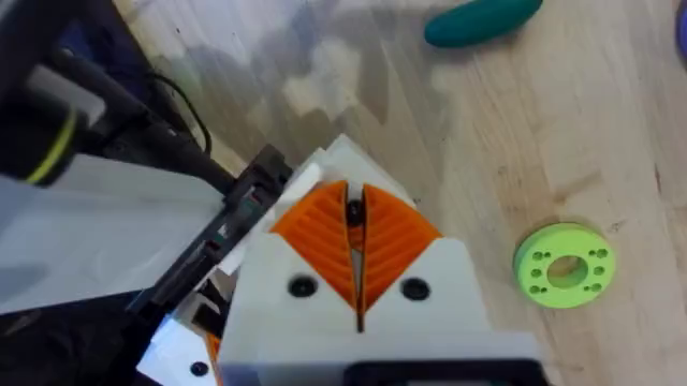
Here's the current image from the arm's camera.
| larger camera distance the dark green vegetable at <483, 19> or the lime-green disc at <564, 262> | lime-green disc |
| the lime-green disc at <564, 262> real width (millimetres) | 91 |
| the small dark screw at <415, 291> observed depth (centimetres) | 13.8 |
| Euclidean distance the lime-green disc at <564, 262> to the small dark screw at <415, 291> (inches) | 12.5 |
